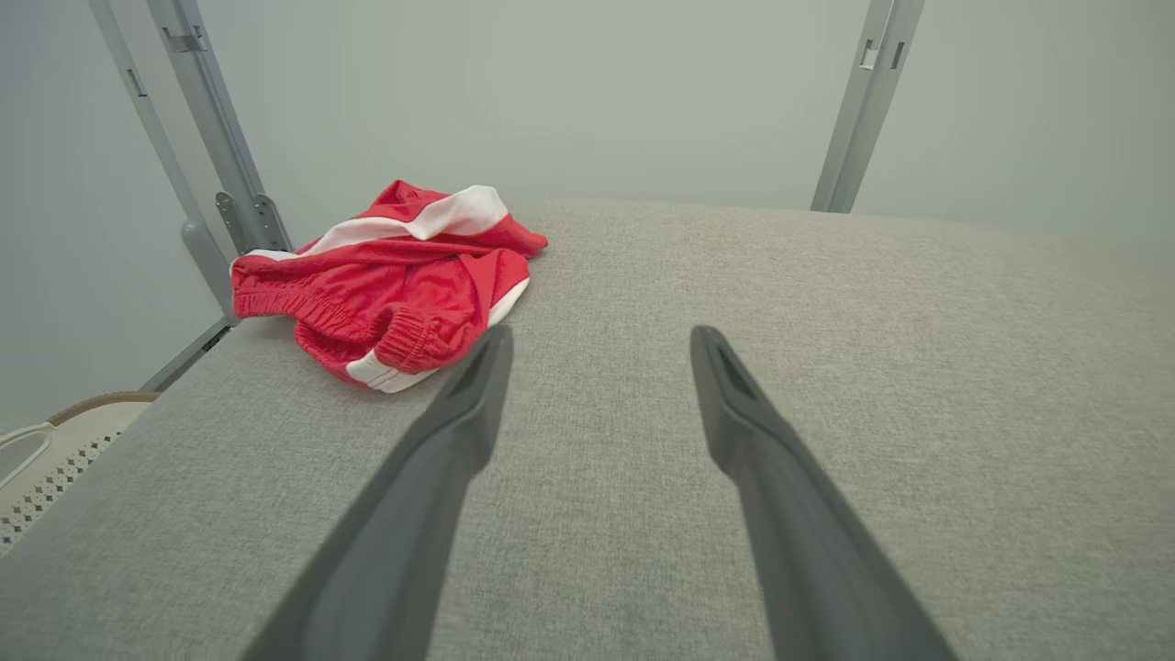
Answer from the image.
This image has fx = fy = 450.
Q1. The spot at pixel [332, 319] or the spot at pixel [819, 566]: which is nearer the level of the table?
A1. the spot at pixel [332, 319]

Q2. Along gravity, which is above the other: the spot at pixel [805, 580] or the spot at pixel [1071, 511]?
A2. the spot at pixel [805, 580]

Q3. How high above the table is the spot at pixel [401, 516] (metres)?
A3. 0.121 m

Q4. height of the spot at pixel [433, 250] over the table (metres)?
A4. 0.019 m

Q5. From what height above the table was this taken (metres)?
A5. 0.183 m

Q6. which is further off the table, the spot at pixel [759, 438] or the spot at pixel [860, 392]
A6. the spot at pixel [759, 438]

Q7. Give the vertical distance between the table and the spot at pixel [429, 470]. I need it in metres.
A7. 0.121 m

